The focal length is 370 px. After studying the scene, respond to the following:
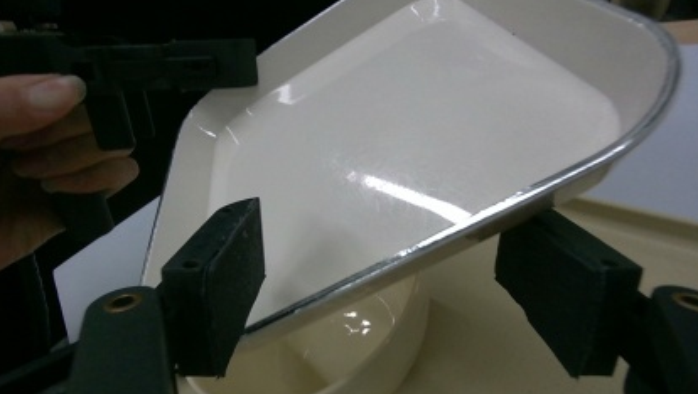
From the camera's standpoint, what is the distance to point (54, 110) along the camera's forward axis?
0.480 ft

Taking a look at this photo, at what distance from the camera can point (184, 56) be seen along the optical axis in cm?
17.7

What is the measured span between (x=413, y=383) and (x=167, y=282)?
0.16 m

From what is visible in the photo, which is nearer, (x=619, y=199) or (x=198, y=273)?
(x=198, y=273)

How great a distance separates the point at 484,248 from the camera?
0.23 m

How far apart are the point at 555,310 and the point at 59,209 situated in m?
0.24

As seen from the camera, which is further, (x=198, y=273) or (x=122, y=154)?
(x=122, y=154)

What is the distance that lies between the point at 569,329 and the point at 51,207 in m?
0.24

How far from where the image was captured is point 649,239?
0.19m

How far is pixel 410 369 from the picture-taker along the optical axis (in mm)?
186

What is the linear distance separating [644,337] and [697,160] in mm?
222

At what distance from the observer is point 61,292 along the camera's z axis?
1.229ft

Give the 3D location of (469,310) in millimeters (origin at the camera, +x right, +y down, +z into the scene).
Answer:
(65, 62, 198)

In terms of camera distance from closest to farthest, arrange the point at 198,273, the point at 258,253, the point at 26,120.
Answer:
1. the point at 198,273
2. the point at 258,253
3. the point at 26,120

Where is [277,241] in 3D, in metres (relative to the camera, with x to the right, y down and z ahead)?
(-0.029, 0.018, 0.149)

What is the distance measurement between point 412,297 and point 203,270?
0.319 ft

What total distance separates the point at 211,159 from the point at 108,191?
69 millimetres

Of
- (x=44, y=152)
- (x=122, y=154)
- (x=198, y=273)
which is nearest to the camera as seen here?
(x=198, y=273)

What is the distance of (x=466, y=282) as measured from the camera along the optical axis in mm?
213

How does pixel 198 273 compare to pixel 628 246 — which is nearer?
pixel 198 273

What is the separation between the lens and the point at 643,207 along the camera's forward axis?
0.21 m

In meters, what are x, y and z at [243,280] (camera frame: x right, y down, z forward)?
(-0.022, 0.018, 0.078)

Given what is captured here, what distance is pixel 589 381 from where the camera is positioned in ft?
0.51
